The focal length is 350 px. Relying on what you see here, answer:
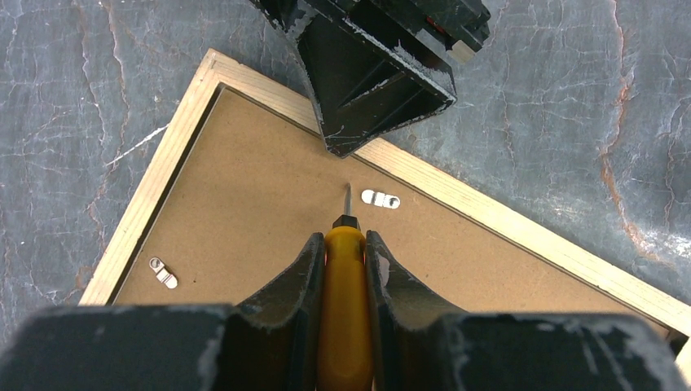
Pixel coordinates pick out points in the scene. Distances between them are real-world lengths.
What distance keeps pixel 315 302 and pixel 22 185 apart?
0.828 feet

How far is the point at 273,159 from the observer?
0.212 m

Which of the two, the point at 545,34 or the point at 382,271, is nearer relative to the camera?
the point at 382,271

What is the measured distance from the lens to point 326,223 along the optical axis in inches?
8.37

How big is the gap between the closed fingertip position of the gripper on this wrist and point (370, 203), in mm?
67

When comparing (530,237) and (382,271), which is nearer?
(382,271)

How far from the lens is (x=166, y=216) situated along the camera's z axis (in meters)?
0.215

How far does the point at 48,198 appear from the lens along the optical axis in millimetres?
228

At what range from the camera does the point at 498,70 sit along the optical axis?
21.5cm

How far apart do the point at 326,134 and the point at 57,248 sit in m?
0.199

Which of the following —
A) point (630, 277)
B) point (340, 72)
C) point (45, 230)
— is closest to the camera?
point (340, 72)

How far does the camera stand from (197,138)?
8.36 inches

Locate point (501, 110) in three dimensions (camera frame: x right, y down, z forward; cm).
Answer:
(9.3, -5.3, 21.6)

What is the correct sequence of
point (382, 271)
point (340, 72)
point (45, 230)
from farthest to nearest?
point (45, 230) > point (340, 72) > point (382, 271)

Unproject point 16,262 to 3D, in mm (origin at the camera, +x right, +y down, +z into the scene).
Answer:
(-220, 44, 230)

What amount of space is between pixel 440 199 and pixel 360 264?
9.7 centimetres

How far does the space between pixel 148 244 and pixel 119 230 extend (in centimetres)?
1.8

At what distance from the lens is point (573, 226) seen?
0.218m

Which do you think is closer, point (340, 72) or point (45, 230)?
point (340, 72)

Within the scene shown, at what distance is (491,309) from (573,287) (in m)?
0.049

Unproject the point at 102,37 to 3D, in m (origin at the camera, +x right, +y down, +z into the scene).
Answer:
(-0.158, -0.102, 0.222)

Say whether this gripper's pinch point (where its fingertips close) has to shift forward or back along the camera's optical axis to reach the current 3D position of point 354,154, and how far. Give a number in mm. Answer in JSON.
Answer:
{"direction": "forward", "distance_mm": 58}

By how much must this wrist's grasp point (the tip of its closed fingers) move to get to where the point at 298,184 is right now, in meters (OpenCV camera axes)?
(-0.029, -0.026, 0.063)

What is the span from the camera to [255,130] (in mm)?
211

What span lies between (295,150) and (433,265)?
4.37 inches

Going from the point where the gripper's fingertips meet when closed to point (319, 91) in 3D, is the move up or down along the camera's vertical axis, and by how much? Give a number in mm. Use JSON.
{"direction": "up", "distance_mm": 64}

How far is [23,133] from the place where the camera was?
22.7 centimetres
